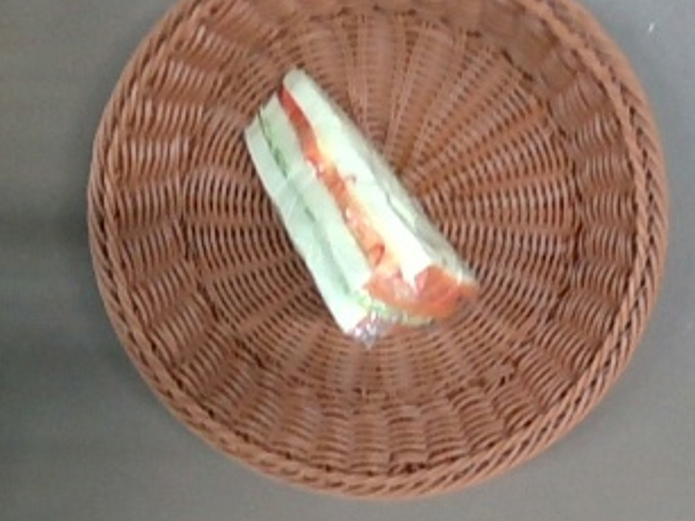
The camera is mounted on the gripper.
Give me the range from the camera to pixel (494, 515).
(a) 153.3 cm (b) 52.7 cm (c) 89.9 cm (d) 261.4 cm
b
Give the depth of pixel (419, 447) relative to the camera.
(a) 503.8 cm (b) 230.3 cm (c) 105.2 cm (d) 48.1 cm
d
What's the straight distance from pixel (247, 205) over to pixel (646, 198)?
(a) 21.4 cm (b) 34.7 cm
a
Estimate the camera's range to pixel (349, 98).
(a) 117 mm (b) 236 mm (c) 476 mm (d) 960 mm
c
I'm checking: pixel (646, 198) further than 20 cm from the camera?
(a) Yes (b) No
a
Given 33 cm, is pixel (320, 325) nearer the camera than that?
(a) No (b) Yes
a
